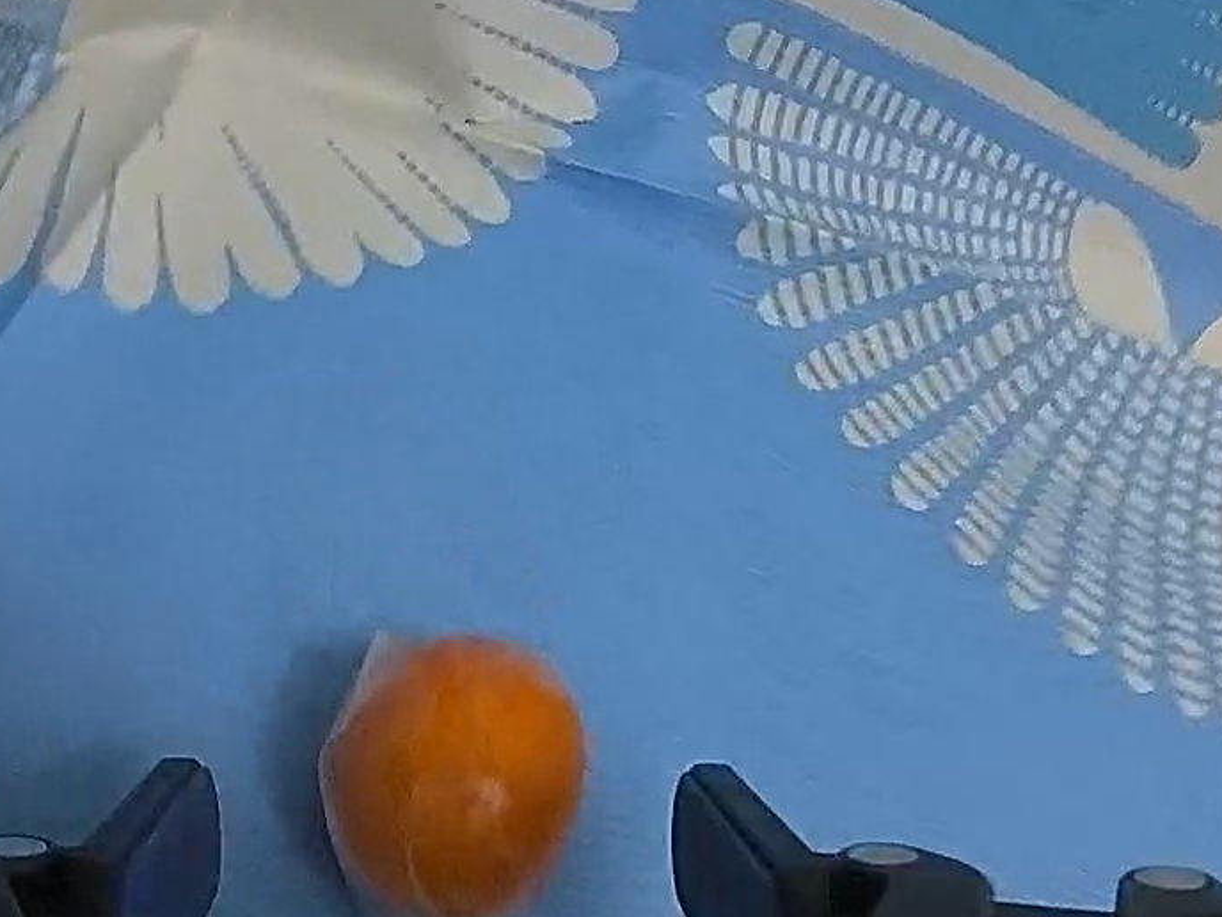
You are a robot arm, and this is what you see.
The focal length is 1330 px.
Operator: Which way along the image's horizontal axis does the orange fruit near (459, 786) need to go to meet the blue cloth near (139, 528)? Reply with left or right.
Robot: Left
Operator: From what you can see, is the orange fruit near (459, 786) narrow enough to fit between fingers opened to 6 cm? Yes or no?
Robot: Yes
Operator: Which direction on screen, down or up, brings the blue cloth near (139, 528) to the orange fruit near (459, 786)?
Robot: Down
